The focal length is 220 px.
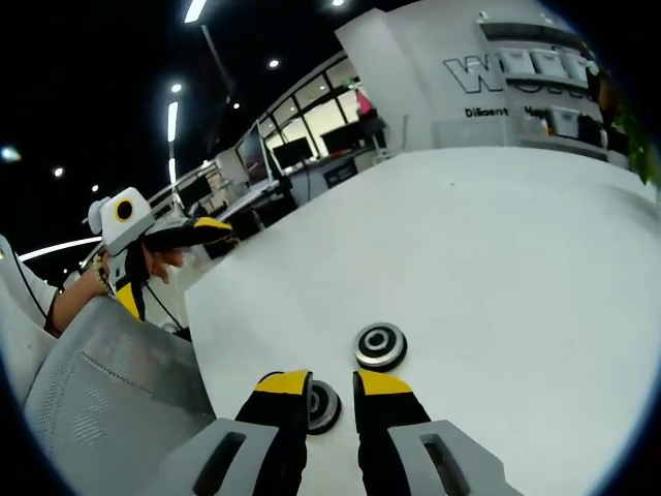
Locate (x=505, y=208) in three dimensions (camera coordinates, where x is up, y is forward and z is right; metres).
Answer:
(0.092, 0.273, 0.290)

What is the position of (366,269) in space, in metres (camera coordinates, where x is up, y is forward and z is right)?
(-0.008, 0.288, 0.044)

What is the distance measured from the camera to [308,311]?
10.17 inches

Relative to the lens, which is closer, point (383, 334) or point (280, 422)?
point (280, 422)

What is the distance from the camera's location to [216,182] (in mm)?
4186

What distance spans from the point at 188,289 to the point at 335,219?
0.442 m

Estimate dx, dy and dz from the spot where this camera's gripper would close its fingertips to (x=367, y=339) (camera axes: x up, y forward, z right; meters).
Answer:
(0.000, 0.042, 0.024)

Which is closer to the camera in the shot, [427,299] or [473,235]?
[427,299]

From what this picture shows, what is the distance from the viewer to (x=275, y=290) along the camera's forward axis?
32.9cm

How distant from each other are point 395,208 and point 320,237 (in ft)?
0.539

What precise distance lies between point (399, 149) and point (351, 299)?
225.4 cm

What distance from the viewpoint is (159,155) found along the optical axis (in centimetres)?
268.0

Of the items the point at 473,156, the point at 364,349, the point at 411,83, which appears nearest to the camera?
the point at 364,349

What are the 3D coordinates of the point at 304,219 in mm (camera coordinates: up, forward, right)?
(119, 585, -79)

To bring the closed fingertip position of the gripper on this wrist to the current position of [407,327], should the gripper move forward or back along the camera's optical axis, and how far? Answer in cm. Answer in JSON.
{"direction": "forward", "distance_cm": 6.1}

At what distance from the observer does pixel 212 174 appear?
13.572ft

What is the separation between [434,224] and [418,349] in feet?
0.728

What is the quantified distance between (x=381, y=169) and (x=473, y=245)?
2.234ft

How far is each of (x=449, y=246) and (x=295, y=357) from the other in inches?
9.06

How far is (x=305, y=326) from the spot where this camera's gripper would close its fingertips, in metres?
0.119

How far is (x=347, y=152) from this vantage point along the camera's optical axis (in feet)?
6.999

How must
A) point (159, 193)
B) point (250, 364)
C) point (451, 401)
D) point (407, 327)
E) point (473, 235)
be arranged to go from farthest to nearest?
point (159, 193)
point (473, 235)
point (250, 364)
point (407, 327)
point (451, 401)

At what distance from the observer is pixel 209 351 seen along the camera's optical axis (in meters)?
0.256

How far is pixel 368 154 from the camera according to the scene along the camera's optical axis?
6.955 feet

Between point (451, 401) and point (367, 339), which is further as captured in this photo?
point (367, 339)

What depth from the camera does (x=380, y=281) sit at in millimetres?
255

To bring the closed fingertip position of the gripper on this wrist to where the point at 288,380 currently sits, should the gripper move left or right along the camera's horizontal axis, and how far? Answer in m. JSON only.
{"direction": "left", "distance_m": 0.025}
